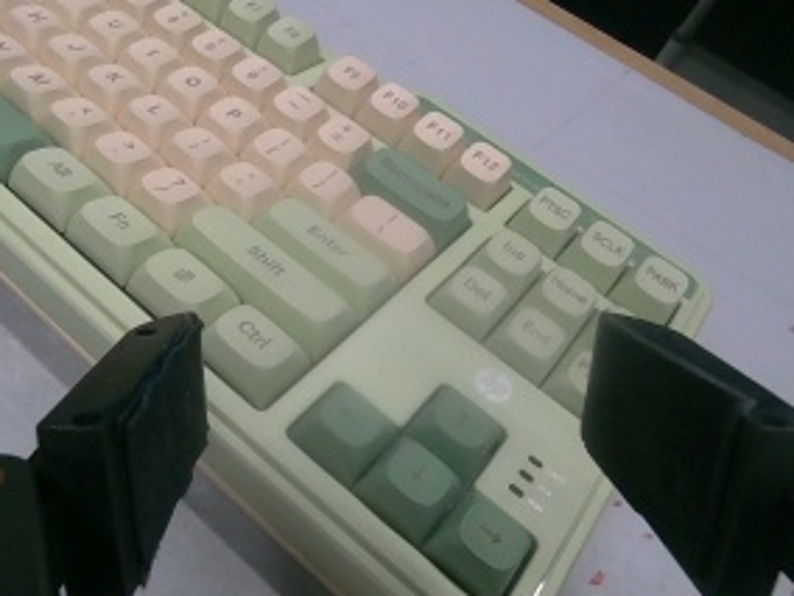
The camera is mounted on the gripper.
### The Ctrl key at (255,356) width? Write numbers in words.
twenty-two millimetres

